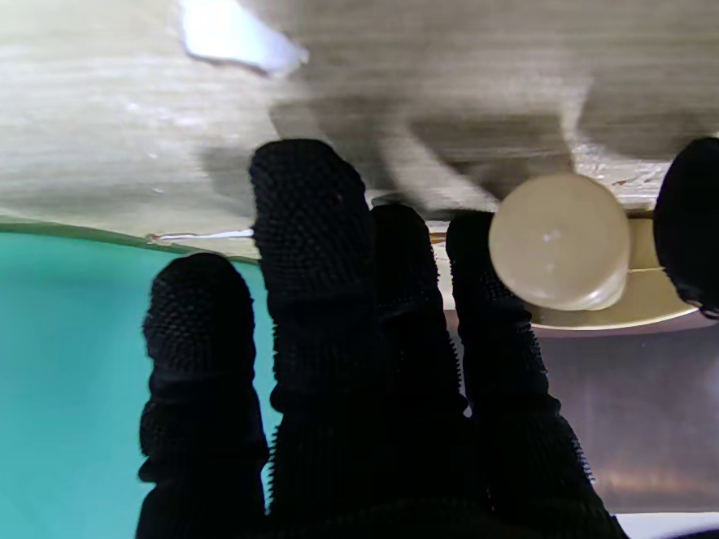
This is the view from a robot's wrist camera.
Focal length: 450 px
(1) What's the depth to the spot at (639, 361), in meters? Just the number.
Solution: 0.46
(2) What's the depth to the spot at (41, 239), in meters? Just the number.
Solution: 0.13
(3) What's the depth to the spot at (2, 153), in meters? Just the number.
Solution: 0.08
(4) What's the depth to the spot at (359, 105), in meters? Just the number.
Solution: 0.06
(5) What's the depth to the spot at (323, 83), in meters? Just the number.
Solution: 0.06
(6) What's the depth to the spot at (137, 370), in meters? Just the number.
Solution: 0.14
